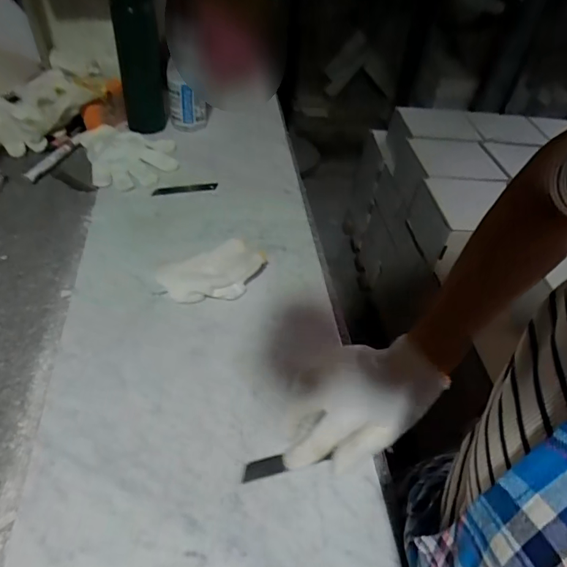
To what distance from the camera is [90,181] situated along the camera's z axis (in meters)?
0.711

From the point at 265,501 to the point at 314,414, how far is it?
3.30 inches

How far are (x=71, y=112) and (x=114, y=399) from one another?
1.896 feet

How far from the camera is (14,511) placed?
0.373 m

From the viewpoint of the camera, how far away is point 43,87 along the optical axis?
849mm

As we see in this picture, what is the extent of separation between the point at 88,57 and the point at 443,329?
101.0 centimetres

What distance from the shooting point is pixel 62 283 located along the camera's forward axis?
22.14 inches

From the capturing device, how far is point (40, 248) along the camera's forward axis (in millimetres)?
599

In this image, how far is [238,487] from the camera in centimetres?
39.7

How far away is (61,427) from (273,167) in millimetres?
521

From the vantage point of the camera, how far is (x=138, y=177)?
71.4 cm

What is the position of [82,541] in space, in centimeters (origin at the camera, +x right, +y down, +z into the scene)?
(-15.7, 20.2, 35.5)

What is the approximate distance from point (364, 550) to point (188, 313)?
0.968 feet

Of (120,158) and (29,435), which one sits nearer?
(29,435)

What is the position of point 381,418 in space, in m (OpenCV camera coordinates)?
(0.085, 0.118, 0.395)

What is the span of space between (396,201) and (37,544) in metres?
1.267

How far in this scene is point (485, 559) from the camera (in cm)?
18.2

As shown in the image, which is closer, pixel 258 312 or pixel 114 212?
pixel 258 312

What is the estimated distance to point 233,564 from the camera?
35.7 cm

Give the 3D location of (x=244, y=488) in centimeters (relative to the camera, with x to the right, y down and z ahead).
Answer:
(-3.4, 17.9, 39.6)

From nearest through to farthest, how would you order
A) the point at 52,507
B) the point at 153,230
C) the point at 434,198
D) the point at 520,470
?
the point at 520,470
the point at 52,507
the point at 153,230
the point at 434,198

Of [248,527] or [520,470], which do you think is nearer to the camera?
[520,470]

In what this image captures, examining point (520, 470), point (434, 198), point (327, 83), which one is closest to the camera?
point (520, 470)
